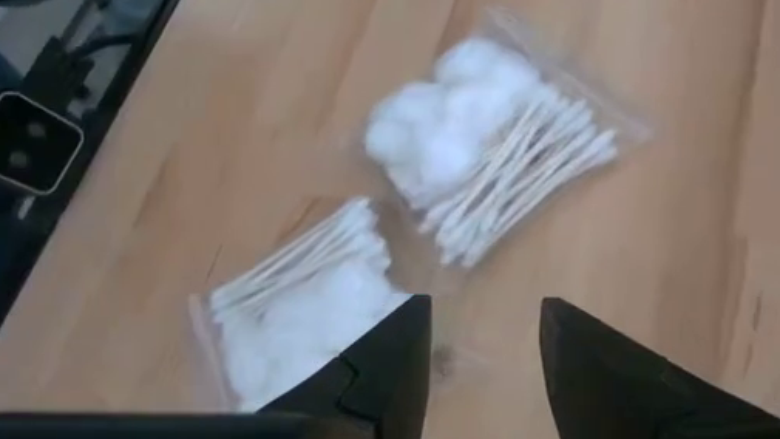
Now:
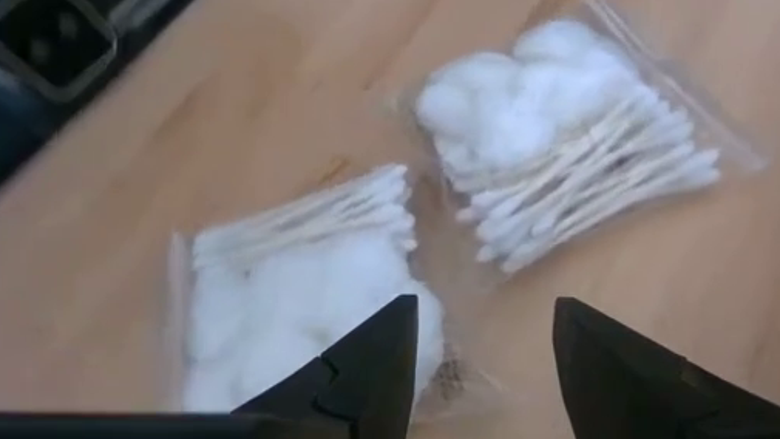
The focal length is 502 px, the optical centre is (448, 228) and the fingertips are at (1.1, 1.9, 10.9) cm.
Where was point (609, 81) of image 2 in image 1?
[516, 92]
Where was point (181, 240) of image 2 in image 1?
[199, 300]
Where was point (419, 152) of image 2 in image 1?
[376, 182]
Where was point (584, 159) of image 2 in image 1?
[508, 162]
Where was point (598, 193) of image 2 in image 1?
[525, 187]
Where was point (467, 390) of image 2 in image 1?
[457, 368]
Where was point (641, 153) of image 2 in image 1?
[553, 146]
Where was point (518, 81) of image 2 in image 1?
[443, 107]
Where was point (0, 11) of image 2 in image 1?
out of view
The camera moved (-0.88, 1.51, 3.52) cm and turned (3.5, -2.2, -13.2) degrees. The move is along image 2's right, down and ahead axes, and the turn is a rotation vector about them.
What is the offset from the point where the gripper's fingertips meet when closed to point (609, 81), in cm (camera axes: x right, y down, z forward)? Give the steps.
Same point in image 1: (516, 92)
Lens distortion: small
Corrected for the turn = (516, 92) rotated by (-3.5, 2.2, 13.2) degrees = (560, 144)
Shift in y = 144 − 81 = 63 px
Pixels from centre = 144 − 228 = -84 px
Depth = (focal length × move down − pixels from centre × move ahead) ÷ shift = (502 × 1.51 − (-84) × 3.52) ÷ 63 = (758.02 − (-295.68)) ÷ 63 = 1053.7 ÷ 63 = 16.7 cm
Right of the camera = (x − centre x) × depth ÷ focal length = (609 − 448) × 16.7 ÷ 502 = 5.4 cm
Down from the camera = (y − centre y) × depth ÷ focal length = (81 − 228) × 16.7 ÷ 502 = -4.9 cm
From the fingertips = (right, down, depth) − fingertips = (5.4, -4.9, 16.7) − (1.1, 1.9, 10.9) = (4.3, -6.8, 5.8) cm
Between the fingers? no
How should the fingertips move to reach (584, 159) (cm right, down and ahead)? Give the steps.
Same point in image 1: (508, 162)
Lens distortion: small
Corrected for the turn = (508, 162) rotated by (-3.5, 2.2, 13.2) degrees = (537, 210)
Shift in y = 210 − 159 = 51 px
Pixels from centre = 210 − 228 = -18 px
Depth = (focal length × move down − pixels from centre × move ahead) ÷ shift = (502 × 1.51 − (-18) × 3.52) ÷ 51 = (758.02 − (-63.36)) ÷ 51 = 821.38 ÷ 51 = 16.1 cm
Right of the camera = (x − centre x) × depth ÷ focal length = (584 − 448) × 16.1 ÷ 502 = 4.4 cm
Down from the camera = (y − centre y) × depth ÷ focal length = (159 − 228) × 16.1 ÷ 502 = -2.2 cm
From the fingertips = (right, down, depth) − fingertips = (4.4, -2.2, 16.1) − (1.1, 1.9, 10.9) = (3.3, -4.1, 5.2) cm
Between the fingers? no
